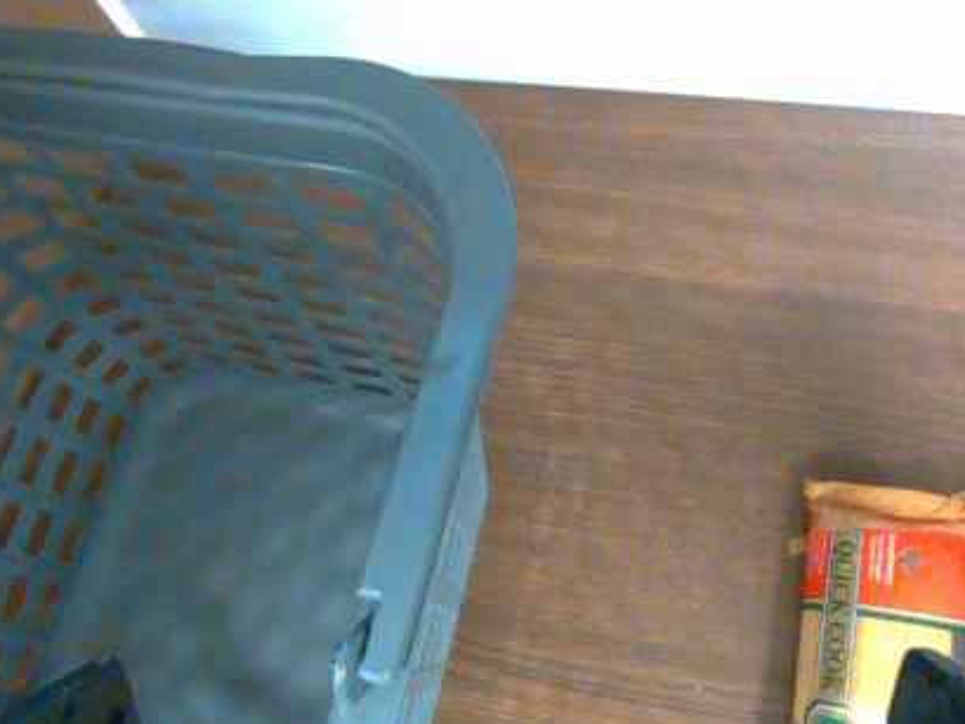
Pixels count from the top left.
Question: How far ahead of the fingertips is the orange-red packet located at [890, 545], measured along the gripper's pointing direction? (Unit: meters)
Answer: 0.27 meters

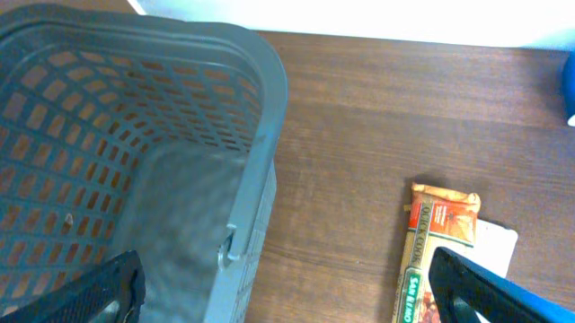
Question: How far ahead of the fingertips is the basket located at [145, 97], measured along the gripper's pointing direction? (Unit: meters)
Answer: 0.29 meters

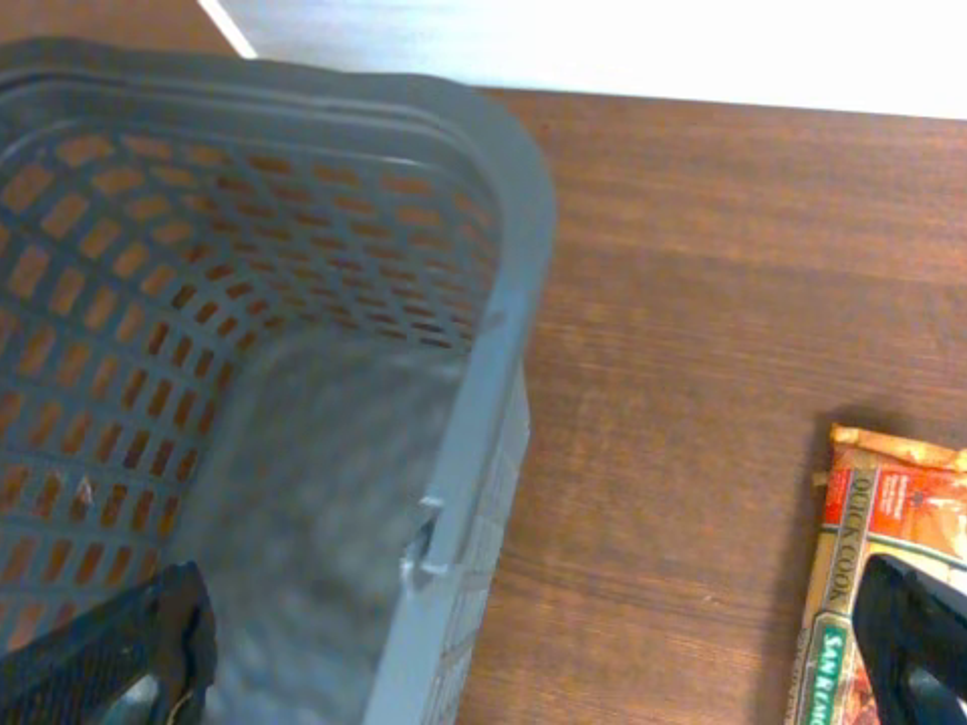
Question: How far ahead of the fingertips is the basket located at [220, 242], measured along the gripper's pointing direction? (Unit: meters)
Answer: 0.33 meters

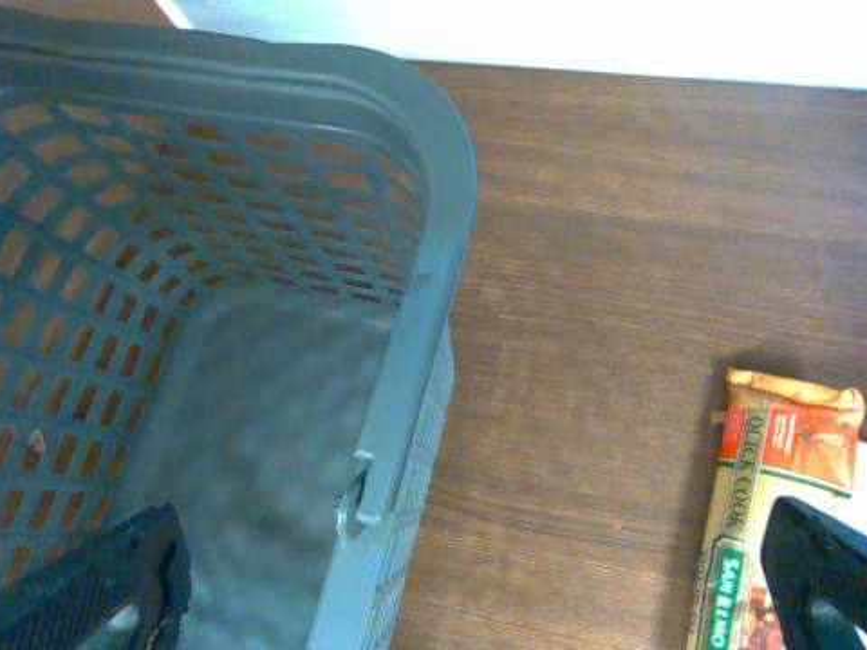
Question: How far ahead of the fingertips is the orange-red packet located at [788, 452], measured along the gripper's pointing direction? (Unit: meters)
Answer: 0.25 meters

